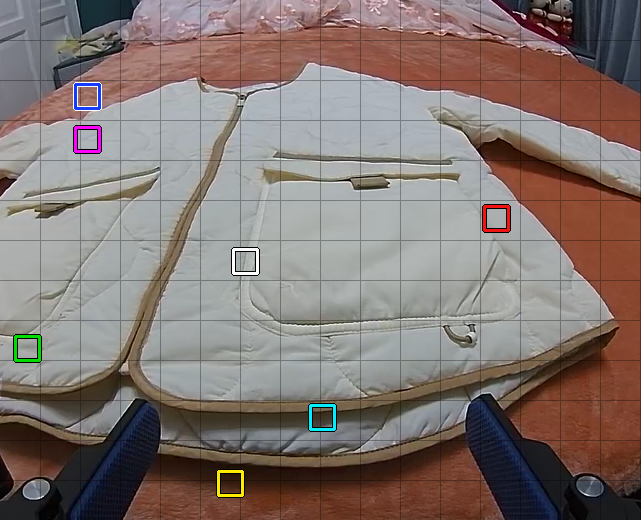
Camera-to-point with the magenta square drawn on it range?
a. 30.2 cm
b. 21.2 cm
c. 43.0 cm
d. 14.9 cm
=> c
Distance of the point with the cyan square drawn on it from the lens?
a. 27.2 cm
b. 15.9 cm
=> b
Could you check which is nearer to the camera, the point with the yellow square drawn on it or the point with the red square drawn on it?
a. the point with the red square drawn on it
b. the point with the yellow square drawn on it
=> b
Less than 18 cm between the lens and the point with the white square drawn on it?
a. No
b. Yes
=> a
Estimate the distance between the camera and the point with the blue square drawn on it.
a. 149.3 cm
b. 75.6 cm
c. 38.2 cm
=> b
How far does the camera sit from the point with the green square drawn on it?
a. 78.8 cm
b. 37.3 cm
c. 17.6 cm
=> c
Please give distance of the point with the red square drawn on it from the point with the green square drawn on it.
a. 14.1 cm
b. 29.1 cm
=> b
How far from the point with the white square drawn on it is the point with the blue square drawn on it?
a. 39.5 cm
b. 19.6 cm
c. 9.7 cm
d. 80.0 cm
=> d
